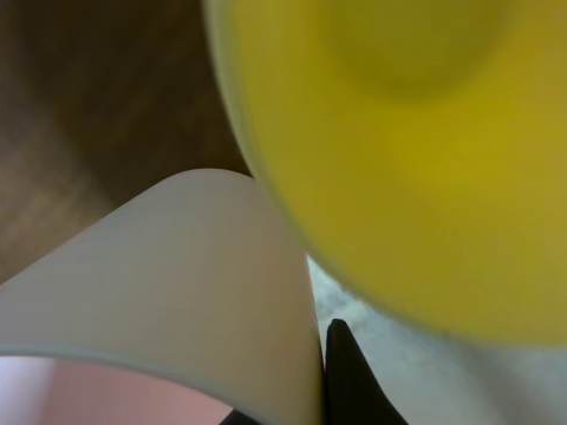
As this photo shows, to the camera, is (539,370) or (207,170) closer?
(207,170)

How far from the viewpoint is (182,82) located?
4.38 inches

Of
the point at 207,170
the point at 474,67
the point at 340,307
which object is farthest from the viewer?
the point at 340,307

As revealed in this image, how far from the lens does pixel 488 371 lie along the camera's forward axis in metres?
0.17

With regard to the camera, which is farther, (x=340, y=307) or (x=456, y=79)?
(x=340, y=307)

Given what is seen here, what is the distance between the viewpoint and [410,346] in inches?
6.38

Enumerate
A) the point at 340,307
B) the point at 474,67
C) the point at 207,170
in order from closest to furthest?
the point at 474,67 → the point at 207,170 → the point at 340,307

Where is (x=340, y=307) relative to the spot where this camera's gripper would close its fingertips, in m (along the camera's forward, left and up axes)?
(0.056, -0.015, -0.003)

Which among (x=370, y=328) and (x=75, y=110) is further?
(x=370, y=328)

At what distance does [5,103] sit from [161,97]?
0.145 ft

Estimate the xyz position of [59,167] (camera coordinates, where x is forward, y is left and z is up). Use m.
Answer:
(0.124, 0.069, 0.014)

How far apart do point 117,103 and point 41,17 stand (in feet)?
0.09

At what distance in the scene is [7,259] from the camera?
5.55 inches

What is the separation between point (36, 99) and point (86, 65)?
19 millimetres

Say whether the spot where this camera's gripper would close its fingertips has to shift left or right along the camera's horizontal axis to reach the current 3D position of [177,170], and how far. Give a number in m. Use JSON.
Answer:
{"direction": "left", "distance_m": 0.041}

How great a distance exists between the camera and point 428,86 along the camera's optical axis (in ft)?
0.33

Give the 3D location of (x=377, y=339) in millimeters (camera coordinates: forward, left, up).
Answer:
(160, -40, -54)

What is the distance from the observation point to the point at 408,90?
103 mm

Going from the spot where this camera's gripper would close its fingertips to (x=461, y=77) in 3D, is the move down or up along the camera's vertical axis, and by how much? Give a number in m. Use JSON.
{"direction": "up", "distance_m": 0.071}

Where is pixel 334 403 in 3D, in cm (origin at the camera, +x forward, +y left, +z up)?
(6.2, -0.8, -3.1)

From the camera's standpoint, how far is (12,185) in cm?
12.7

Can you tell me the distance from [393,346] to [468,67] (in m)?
0.12

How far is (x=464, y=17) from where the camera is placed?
97 millimetres

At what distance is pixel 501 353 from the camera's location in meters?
0.16

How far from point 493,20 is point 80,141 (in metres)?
0.12

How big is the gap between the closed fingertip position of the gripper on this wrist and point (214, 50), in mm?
84

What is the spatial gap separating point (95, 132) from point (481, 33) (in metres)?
0.11
